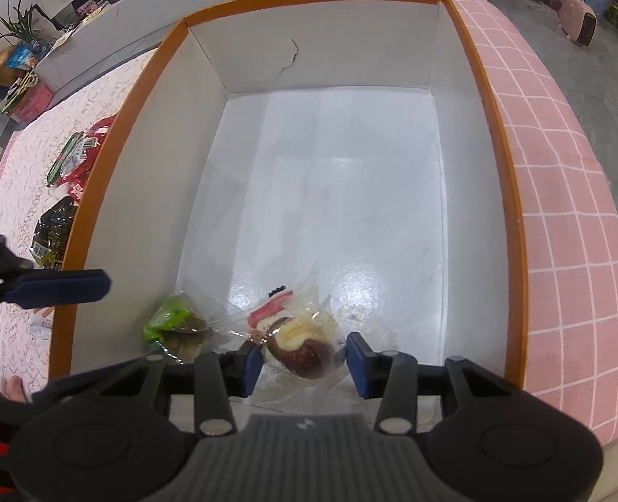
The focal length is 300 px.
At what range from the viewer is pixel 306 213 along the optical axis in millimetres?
229

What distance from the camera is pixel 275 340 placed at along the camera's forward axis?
0.129 meters

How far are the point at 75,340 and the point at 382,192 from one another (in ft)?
0.750

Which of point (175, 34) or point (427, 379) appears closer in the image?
point (427, 379)

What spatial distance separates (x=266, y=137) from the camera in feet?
0.851

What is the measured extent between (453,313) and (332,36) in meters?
0.225

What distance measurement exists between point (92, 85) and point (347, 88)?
19.09 inches

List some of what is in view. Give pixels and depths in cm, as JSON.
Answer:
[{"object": "green raisin packet", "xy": [170, 322], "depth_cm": 18.0}, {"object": "dark green packet", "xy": [55, 232], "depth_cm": 24.4}]

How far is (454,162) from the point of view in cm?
18.2

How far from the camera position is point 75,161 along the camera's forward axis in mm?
279

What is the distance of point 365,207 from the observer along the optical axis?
221 mm

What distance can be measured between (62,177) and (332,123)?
34.6 centimetres

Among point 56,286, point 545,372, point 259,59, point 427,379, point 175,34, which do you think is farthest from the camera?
point 259,59

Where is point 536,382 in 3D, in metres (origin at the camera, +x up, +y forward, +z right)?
(-0.092, 0.163, 0.165)

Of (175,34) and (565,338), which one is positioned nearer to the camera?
(565,338)

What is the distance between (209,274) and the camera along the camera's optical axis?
0.232 meters

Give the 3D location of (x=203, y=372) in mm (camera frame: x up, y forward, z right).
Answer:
(-34, 79, -30)

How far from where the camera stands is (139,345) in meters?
0.191
